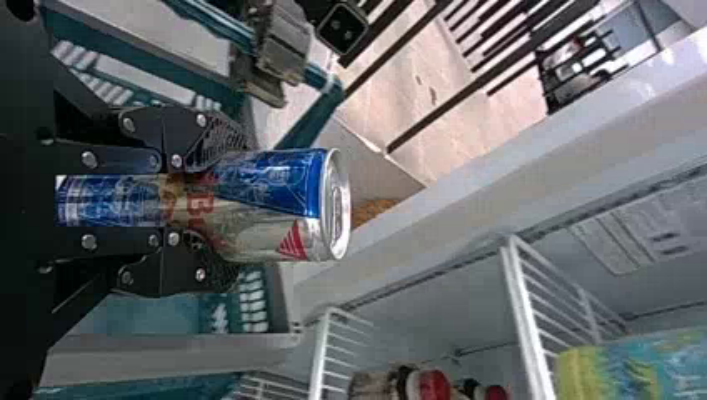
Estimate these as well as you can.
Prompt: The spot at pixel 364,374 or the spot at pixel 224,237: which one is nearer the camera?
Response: spot at pixel 224,237

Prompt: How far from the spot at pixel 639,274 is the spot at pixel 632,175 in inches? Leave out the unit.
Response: 7.5

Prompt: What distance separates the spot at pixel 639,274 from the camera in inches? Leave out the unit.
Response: 16.5

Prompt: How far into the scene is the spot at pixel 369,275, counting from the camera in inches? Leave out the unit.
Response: 18.0

